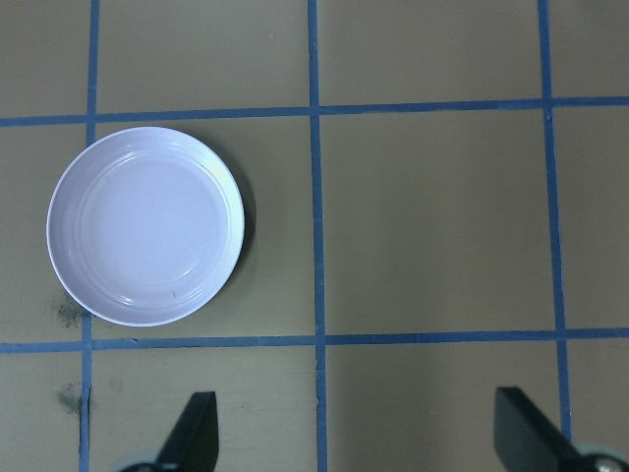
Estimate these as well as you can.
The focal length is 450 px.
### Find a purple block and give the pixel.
I can't spot any purple block.

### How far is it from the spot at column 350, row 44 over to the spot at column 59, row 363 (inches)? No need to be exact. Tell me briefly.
Best guess: 18 inches.

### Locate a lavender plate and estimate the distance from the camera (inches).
column 145, row 224, 18 inches

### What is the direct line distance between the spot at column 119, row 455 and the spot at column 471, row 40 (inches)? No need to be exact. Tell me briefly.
Roughly 22 inches.

